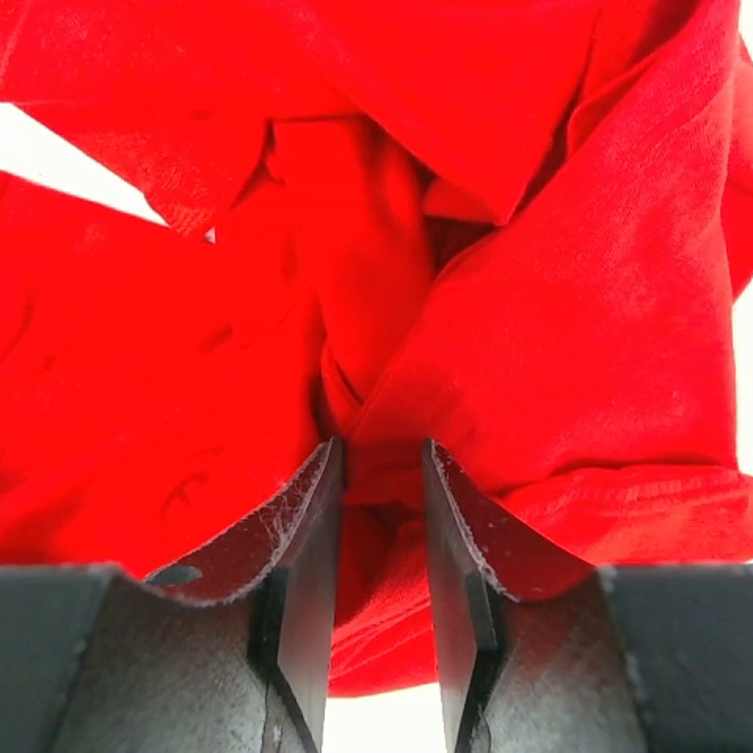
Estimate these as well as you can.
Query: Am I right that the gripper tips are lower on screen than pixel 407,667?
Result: Nope.
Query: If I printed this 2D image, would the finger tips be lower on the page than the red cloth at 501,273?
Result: Yep.
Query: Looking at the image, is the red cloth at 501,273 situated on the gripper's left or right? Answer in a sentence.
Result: To center on the red cloth at 501,273, the arm must translate right.
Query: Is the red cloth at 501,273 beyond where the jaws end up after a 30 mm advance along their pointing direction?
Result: Nope.
